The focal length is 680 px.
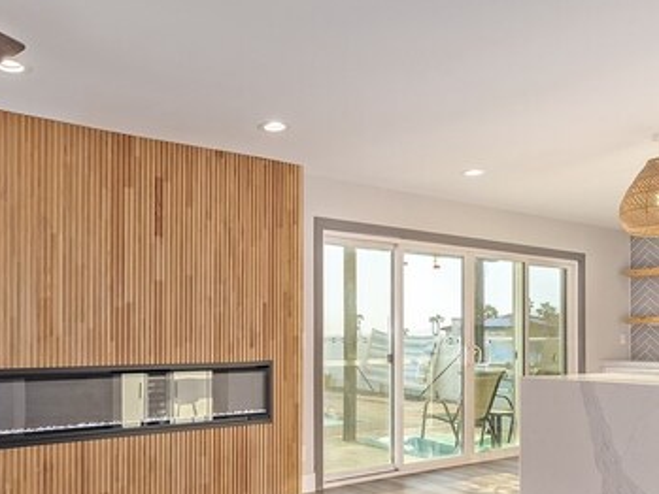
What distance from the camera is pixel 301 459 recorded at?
484 centimetres

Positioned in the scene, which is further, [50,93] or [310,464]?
[310,464]

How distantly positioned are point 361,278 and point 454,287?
1.16 metres

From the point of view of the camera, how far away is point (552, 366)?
7359mm

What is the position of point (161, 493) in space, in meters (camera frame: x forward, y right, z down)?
(4.05, -1.05, 1.55)

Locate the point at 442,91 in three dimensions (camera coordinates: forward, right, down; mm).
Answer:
(3534, 549, -767)

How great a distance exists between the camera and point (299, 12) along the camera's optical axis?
2623 mm

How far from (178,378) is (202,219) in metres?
1.05

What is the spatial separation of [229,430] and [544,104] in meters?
2.75

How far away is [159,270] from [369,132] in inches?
60.6

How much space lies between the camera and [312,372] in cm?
514

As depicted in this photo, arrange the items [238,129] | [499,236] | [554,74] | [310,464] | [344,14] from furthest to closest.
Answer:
[499,236], [310,464], [238,129], [554,74], [344,14]

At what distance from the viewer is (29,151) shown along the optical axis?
12.1ft

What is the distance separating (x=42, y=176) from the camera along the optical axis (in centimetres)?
371

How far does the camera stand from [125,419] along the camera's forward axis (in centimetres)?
397

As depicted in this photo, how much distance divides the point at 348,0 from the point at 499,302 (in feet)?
15.8

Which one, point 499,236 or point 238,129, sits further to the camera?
point 499,236

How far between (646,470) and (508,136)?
2065mm

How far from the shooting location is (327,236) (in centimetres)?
539

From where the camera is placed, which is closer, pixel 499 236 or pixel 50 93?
pixel 50 93

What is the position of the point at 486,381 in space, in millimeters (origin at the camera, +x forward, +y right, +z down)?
(6627, 1487, 1309)

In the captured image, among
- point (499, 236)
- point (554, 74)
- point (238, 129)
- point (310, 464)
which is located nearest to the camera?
point (554, 74)

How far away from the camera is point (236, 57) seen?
3018 millimetres
